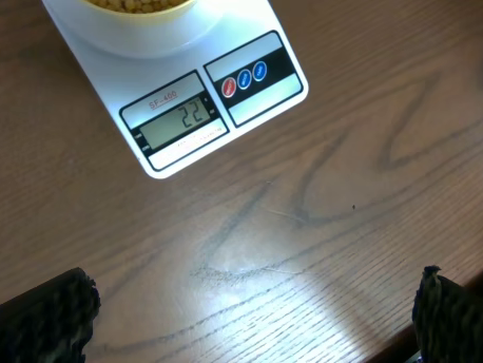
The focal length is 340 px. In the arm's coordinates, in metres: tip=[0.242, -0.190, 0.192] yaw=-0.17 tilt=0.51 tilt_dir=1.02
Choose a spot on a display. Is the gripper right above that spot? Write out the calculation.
Display: pixel (189, 115)
Spot straight below the gripper: (209, 216)
Gap right in the picture ~ -0.018 m
Gap up in the picture ~ 0.082 m
Picture right, in the arm's axes = (cos(yaw), sin(yaw)) = (cos(-0.17), sin(-0.17)) = (0.986, -0.169)
Picture up, in the arm's axes = (-sin(yaw), cos(yaw)) = (0.169, 0.986)
Move = gap right * picture right + gap up * picture up = -0.018 * (0.986, -0.169) + 0.082 * (0.169, 0.986) = (-0.004, 0.084) m
Target = tip + move = (0.242, -0.190) + (-0.004, 0.084) = (0.238, -0.106) m
Length of the move = sqrt((-0.004)**2 + 0.084**2) = 0.084 m
Lined up (within 0.02 m)? 0.084 >= 0.02, so no
